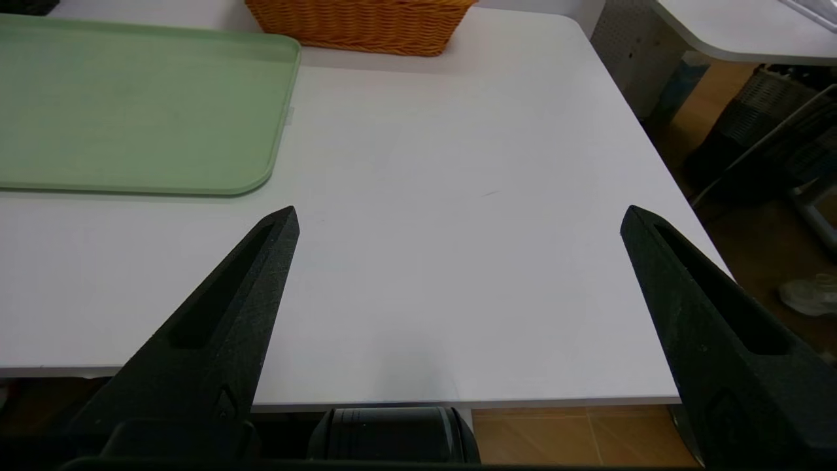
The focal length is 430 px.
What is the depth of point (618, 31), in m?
1.000
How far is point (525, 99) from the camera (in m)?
0.500
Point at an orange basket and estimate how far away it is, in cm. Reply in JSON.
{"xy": [396, 27], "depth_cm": 49.8}
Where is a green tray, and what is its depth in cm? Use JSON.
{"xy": [144, 106], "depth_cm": 41.3}
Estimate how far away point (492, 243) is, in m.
0.355
